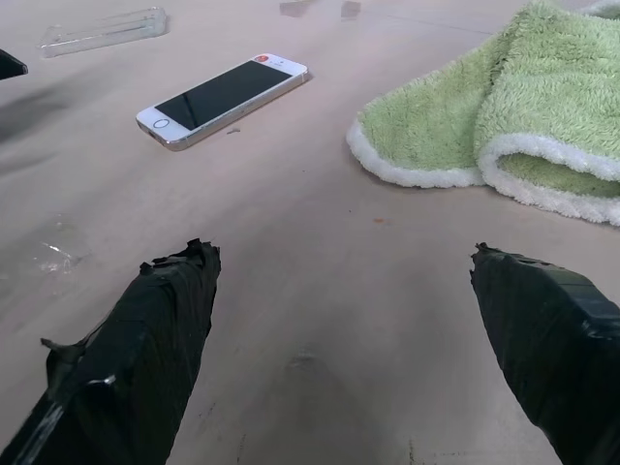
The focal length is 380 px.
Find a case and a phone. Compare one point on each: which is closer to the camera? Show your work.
Case: at (105, 30), depth ~ 39.7 cm
Phone: at (221, 99), depth ~ 25.8 cm
Compare the depths: 25.8 < 39.7
Closer to the camera: phone
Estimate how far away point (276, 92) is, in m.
0.260
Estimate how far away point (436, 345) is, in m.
0.124
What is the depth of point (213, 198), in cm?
19.5
